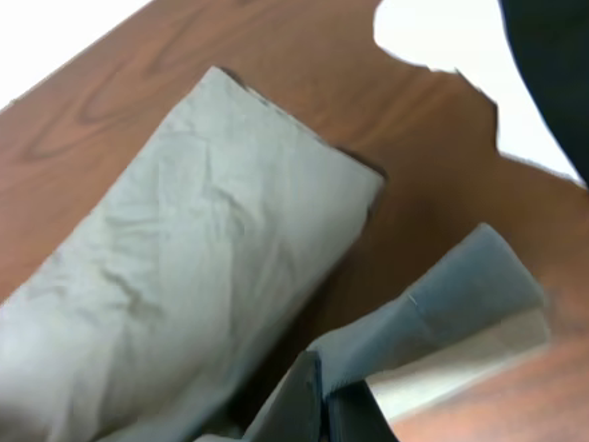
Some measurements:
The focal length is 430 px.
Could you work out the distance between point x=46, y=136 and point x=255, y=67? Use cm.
Around 29.4 cm.
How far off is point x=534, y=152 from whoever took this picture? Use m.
0.326 m from the camera.
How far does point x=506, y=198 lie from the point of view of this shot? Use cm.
Somewhere near 33.8 cm.
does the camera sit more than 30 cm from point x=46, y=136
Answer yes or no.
Yes.
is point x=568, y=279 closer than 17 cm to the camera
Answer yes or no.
No.
